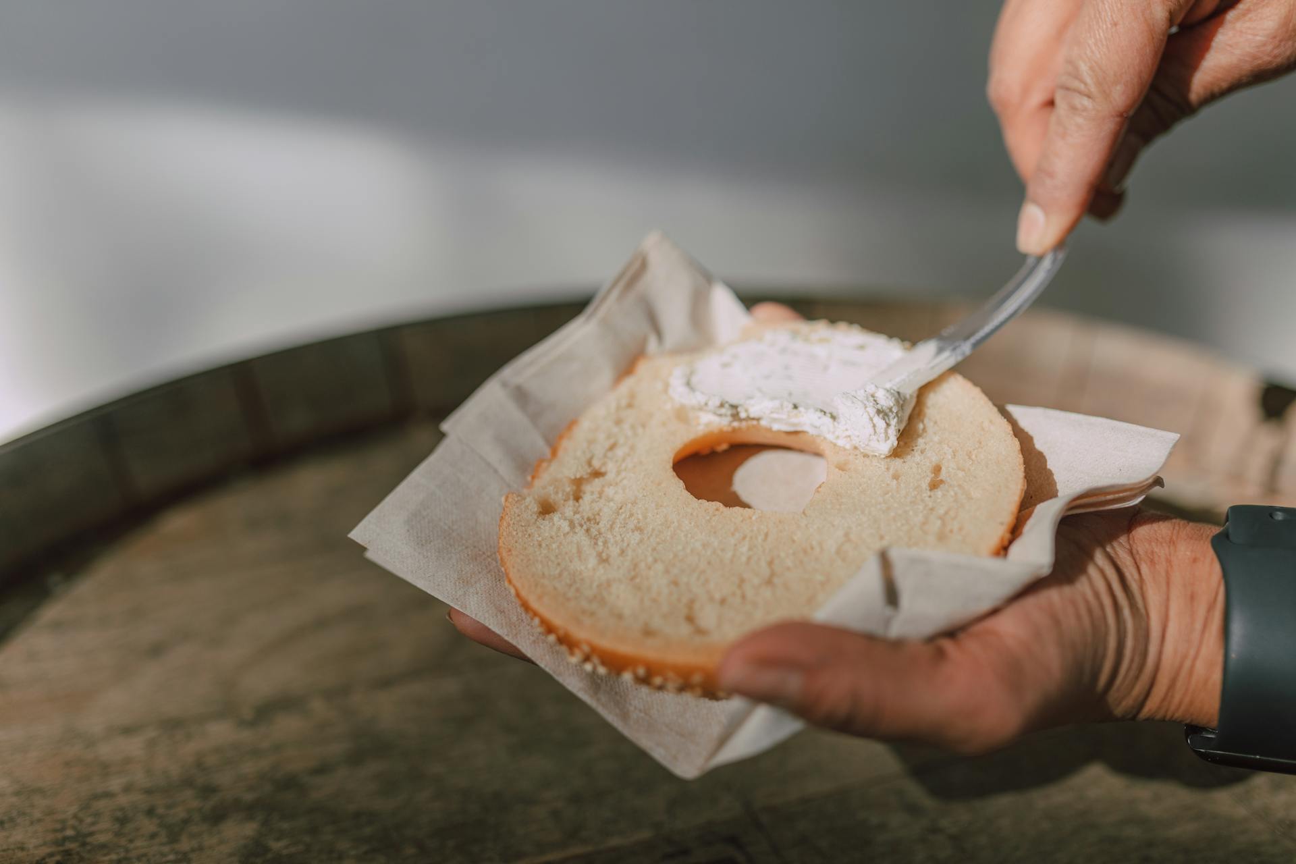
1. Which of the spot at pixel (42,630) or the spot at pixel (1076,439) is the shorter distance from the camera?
spot at pixel (1076,439)
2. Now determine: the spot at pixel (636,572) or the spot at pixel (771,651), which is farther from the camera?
spot at pixel (636,572)
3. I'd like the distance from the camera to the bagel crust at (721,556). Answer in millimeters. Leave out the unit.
185
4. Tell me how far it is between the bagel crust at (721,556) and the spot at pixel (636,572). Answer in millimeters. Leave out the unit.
18
